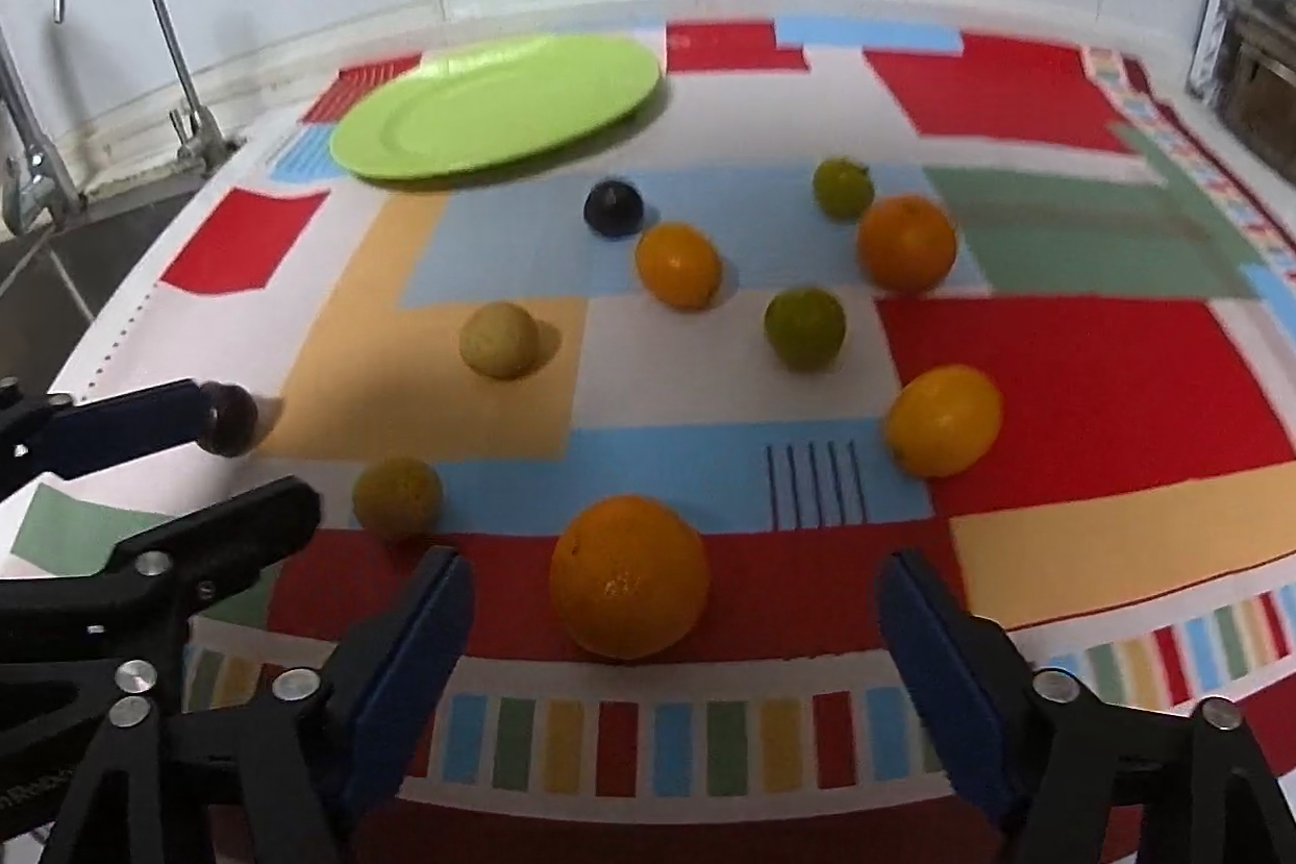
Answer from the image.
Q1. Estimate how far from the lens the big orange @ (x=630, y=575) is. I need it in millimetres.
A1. 136

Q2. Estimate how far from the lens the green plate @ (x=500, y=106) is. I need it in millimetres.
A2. 386

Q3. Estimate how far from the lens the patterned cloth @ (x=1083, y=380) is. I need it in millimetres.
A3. 208

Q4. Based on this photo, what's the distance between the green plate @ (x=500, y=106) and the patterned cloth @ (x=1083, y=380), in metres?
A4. 0.370

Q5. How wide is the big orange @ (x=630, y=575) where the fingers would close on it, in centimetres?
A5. 3.8

